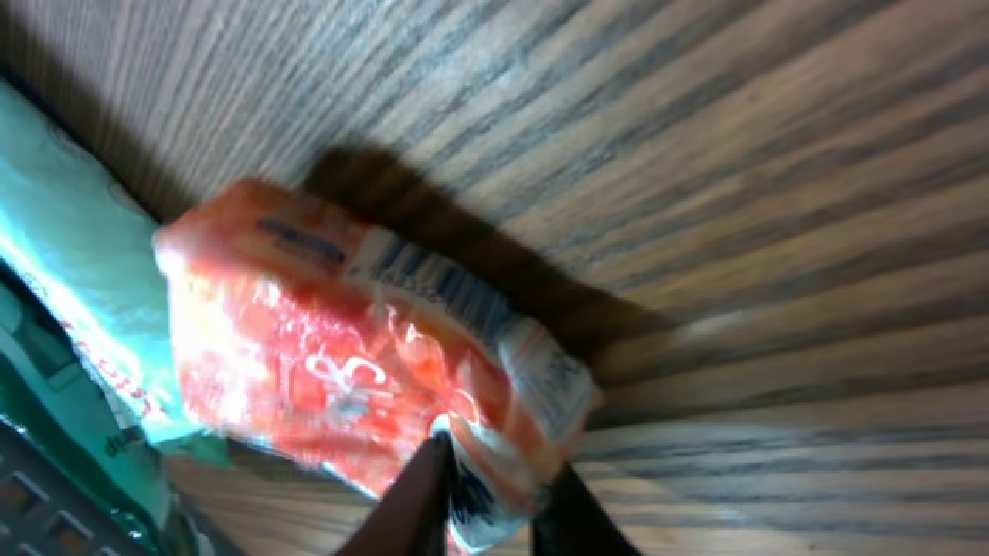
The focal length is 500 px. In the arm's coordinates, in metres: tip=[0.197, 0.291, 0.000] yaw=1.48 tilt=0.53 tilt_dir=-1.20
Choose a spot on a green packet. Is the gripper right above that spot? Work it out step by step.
Green packet: at (53, 402)
Where the gripper would land: (518, 410)
Gap right in the image ≈ -0.110 m
Gap up in the image ≈ -0.017 m
Image right, in the arm's axes = (cos(yaw), sin(yaw)) = (cos(1.48), sin(1.48)) = (0.091, 0.996)
Image up, in the arm's axes = (-sin(yaw), cos(yaw)) = (-0.996, 0.091)
Move = gap right · image right + gap up · image up = -0.110 · (0.091, 0.996) + (-0.017) · (-0.996, 0.091) = (0.007, -0.111) m
New position = tip + move = (0.197, 0.291) + (0.007, -0.111) = (0.204, 0.180) m
Distance to move = √(0.007² + (-0.111)²) = 0.111 m
Lined up (within 0.02 m)? 0.111 ≥ 0.02, so no
